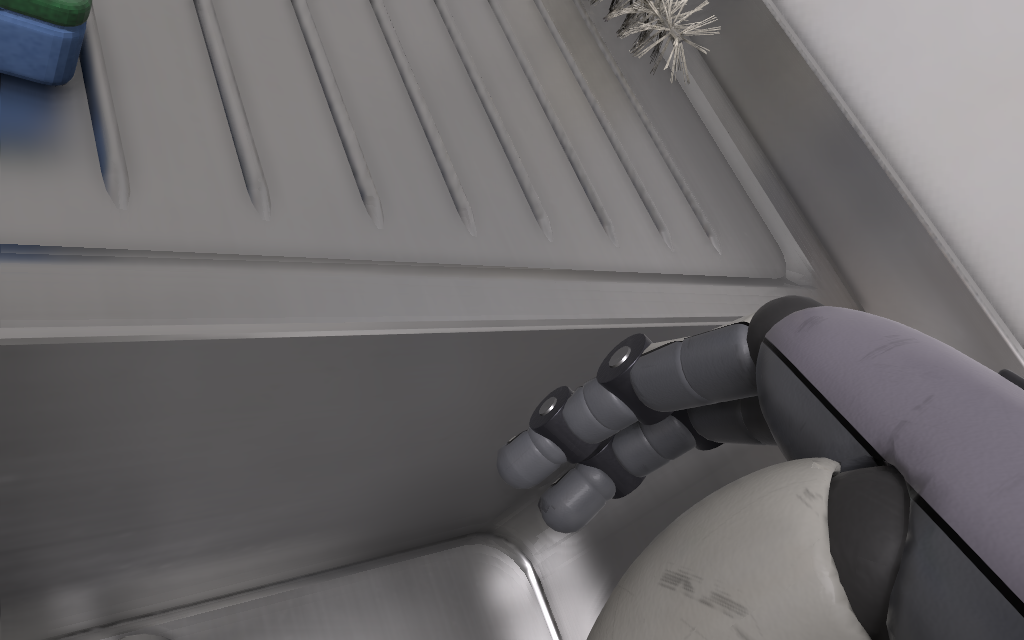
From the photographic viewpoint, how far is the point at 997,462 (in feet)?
0.223

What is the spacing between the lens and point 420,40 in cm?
37.9

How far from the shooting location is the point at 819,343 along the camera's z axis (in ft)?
0.323

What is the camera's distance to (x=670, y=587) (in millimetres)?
80

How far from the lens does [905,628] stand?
65 mm

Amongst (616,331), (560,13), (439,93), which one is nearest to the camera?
(616,331)

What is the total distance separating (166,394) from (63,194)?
6.5cm

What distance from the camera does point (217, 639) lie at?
1.435ft

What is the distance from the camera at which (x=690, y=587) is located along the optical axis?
0.078m

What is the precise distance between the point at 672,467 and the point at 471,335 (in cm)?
25.5

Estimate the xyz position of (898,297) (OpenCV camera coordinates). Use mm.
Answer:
(240, -14, 477)

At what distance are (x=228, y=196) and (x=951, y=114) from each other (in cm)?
42.6

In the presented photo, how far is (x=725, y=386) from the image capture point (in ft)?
0.420

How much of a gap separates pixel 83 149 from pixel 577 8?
36.7 cm

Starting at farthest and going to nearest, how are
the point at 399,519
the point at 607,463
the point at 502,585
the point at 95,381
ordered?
the point at 502,585
the point at 399,519
the point at 95,381
the point at 607,463

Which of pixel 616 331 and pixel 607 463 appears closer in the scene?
pixel 607 463

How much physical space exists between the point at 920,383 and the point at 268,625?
0.455 metres

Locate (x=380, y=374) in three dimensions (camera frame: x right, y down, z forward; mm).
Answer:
(-48, 20, 282)

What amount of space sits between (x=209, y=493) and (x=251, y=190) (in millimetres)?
131

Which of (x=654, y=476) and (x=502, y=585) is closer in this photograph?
(x=654, y=476)

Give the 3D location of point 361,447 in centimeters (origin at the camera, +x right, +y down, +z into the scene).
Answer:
(-6.6, 5.6, 33.7)

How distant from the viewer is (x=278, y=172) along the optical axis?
0.275 metres

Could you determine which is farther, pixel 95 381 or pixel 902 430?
pixel 95 381
